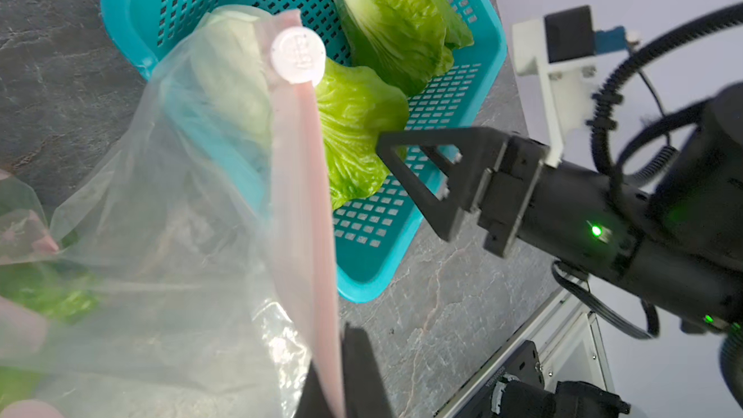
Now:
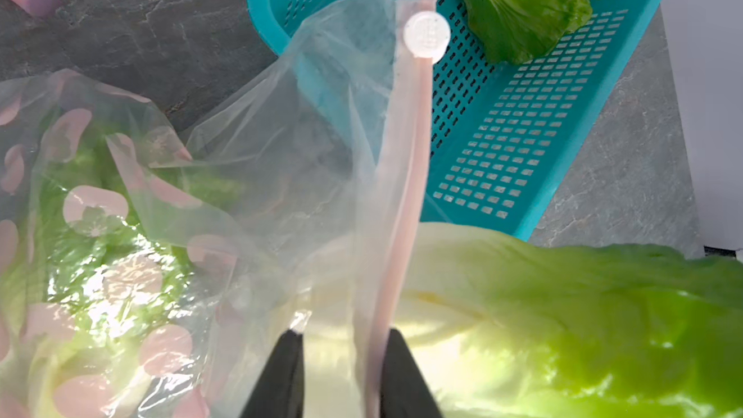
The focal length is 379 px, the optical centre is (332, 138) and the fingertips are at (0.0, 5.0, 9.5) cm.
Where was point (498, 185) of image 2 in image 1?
[373, 215]
